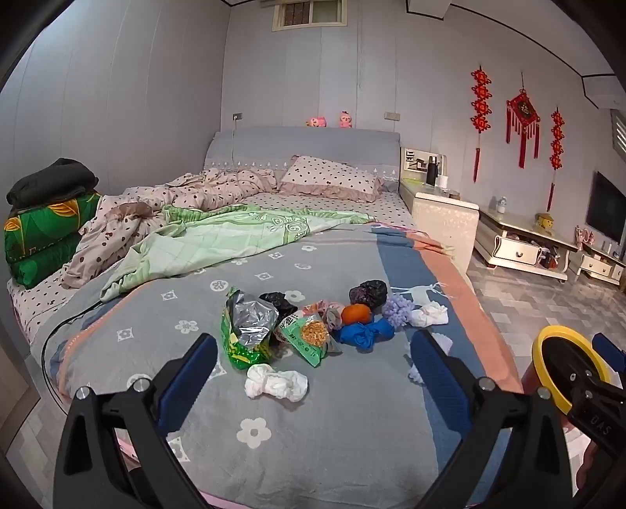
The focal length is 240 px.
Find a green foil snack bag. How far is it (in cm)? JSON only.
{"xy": [246, 333], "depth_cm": 33.0}
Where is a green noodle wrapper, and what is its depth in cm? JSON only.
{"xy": [308, 336], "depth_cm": 37.2}
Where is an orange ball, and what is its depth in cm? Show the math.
Pixel: (355, 313)
Endpoints: (340, 315), (371, 312)
Size in the image = √((371 - 340)² + (315 - 312)²) = 31 px
Actual size ≈ 5.7 cm
Distance from the camera = focal length · actual size / size in the image = 240 · 5.7 / 31 = 44.1 cm
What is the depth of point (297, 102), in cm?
212.1
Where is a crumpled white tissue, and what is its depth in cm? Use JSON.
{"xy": [276, 384], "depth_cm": 27.3}
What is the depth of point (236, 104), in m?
2.229
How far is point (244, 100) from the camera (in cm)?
219.2
